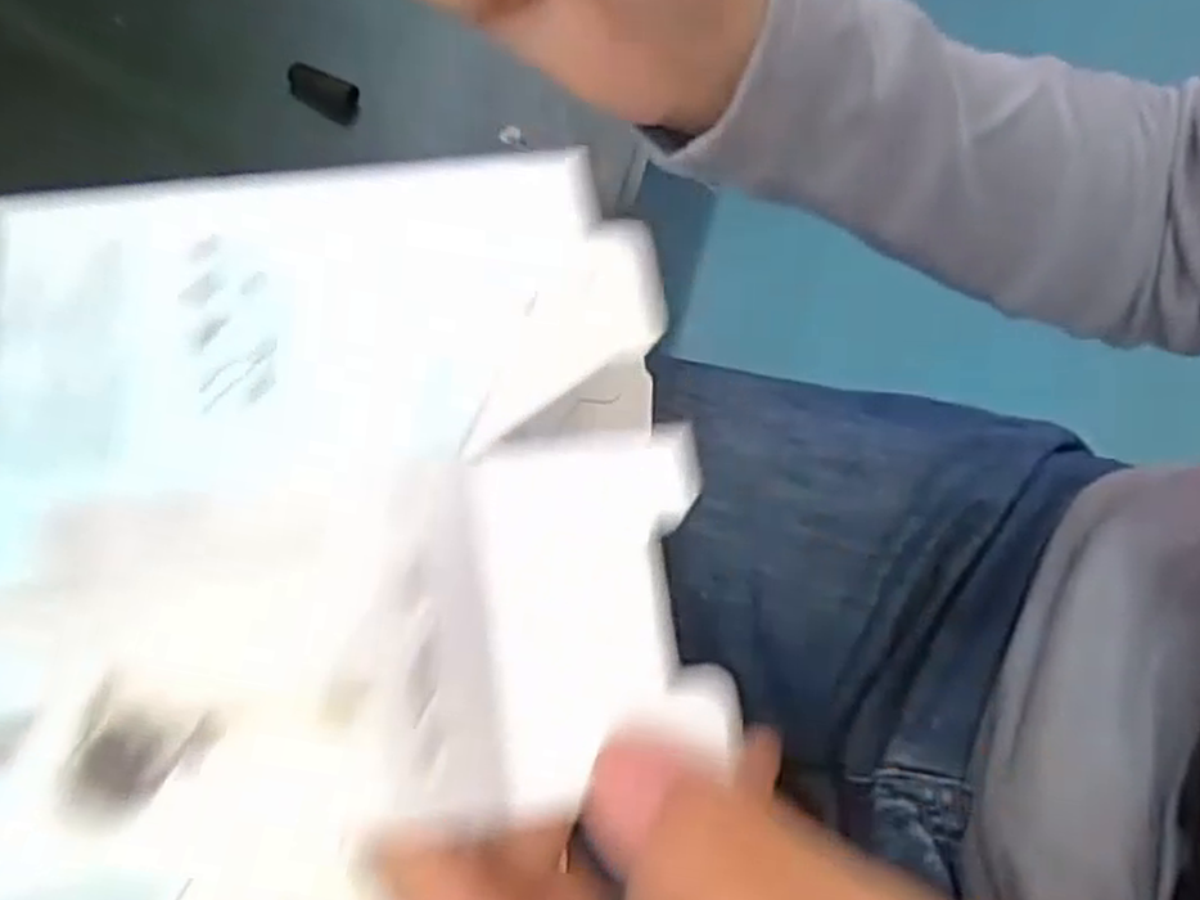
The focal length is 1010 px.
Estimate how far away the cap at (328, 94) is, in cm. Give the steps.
Opposite edges: (286, 76), (359, 110)
True size ≈ 2.7 cm
Size in the image = √((359 − 286)² + (110 − 76)²) = 81 px
Depth = focal length × true size / size in the image = 1010 × 2.7 / 81 = 33.7 cm
